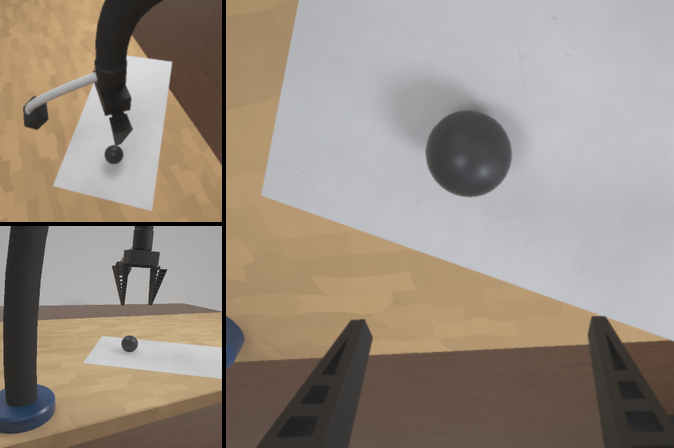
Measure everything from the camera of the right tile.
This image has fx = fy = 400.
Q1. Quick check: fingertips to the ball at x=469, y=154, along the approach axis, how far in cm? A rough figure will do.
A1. 8 cm

